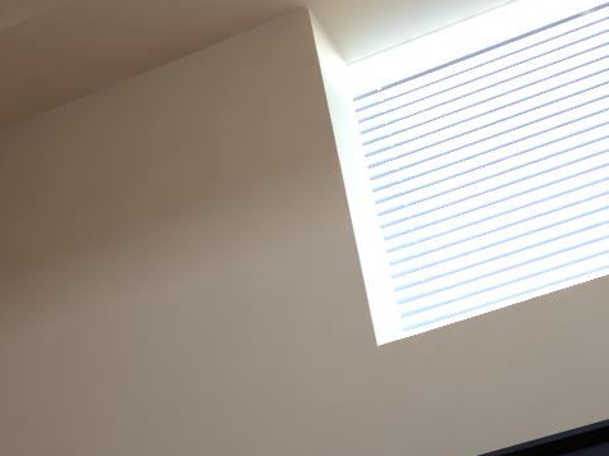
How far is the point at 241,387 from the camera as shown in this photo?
4.29 m

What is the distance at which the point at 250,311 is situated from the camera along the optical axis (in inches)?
174

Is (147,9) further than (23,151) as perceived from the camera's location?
No

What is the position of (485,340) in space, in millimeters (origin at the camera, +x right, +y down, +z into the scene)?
(640, 398, 3984)

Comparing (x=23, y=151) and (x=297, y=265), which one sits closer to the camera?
(x=297, y=265)

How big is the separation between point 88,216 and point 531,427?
2.17 m

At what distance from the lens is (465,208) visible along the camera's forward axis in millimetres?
4637

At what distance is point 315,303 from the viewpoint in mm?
4310

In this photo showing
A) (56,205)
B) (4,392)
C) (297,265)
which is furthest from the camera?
(56,205)

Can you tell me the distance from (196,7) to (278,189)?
88 cm

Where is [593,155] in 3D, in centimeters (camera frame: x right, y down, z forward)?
(115, -29, 450)

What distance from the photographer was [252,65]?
4919 millimetres

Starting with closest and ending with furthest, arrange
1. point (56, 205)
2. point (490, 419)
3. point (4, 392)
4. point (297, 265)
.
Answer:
point (490, 419)
point (297, 265)
point (4, 392)
point (56, 205)

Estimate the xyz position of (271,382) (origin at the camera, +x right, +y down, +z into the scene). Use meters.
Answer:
(-0.12, 0.58, 4.24)

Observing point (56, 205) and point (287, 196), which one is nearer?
point (287, 196)

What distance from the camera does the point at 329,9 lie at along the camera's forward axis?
497cm

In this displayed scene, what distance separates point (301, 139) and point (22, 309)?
140 cm

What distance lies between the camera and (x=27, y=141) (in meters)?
5.26

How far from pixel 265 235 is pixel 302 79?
2.34 feet

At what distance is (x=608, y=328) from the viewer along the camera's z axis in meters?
3.83

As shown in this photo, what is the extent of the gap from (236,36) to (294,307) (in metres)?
1.36

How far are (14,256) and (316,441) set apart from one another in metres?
1.73

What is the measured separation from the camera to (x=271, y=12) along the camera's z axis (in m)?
4.92
